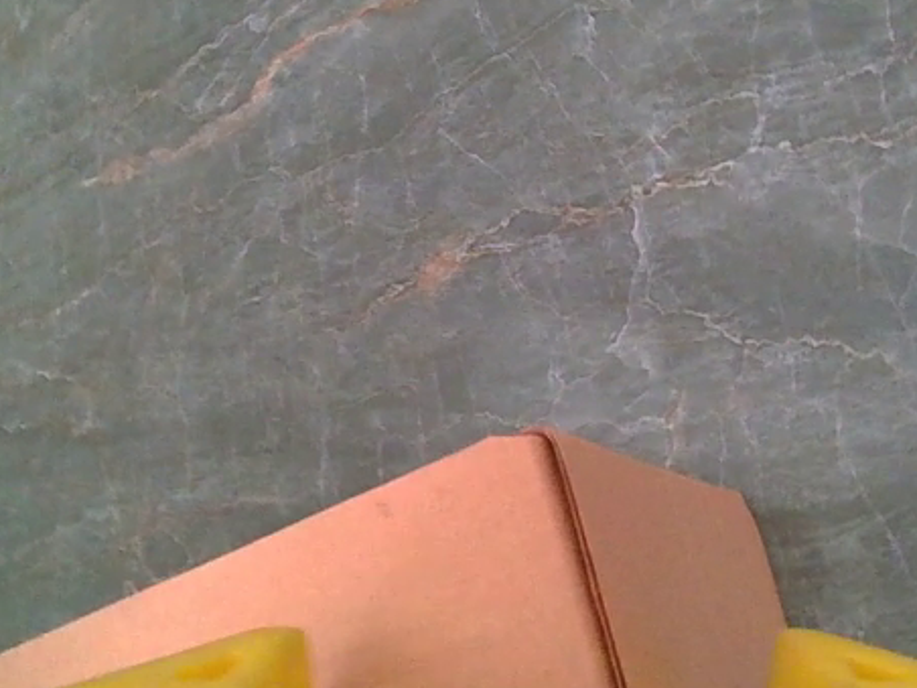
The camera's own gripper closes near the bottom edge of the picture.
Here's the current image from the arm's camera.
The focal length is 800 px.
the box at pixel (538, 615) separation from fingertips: 0.8 cm
